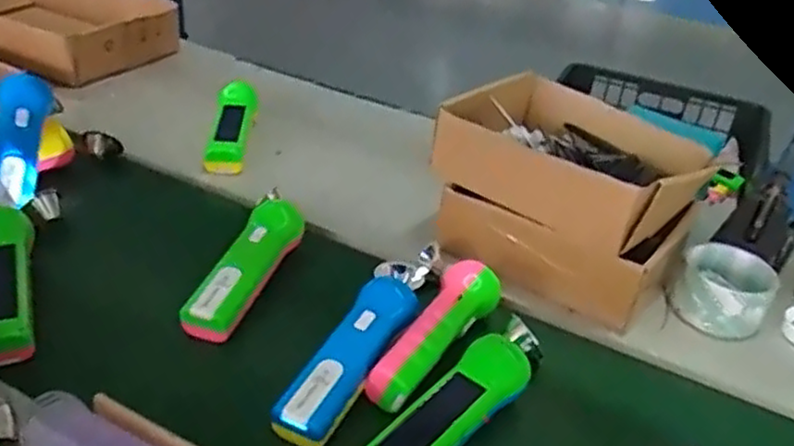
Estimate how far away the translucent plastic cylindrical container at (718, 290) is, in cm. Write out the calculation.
Opposite edges: (677, 274), (768, 310)
Physical span ≈ 9.1 cm
Apparent span = √((768 − 677)² + (310 − 274)²) = 98 px
Focal length ≈ 730 px
Depth = focal length × physical span / apparent span = 730 × 9.1 / 98 = 67.8 cm
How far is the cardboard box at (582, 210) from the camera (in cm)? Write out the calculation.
Opposite edges: (433, 131), (684, 240)
Physical span ≈ 27.0 cm
Apparent span = √((684 − 433)² + (240 − 131)²) = 274 px
Depth = focal length × physical span / apparent span = 730 × 27.0 / 274 = 71.9 cm
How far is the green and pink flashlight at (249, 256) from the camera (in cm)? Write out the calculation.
Opposite edges: (291, 203), (194, 338)
Physical span ≈ 14.8 cm
Apparent span = √((291 − 194)² + (338 − 203)²) = 166 px
Depth = focal length × physical span / apparent span = 730 × 14.8 / 166 = 65.1 cm
